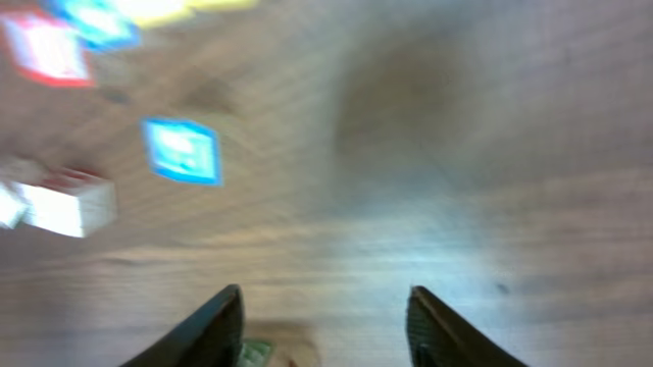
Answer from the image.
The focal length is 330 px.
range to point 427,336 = 78 mm
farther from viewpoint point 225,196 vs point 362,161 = point 225,196
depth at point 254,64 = 170 mm
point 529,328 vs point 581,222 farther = point 529,328
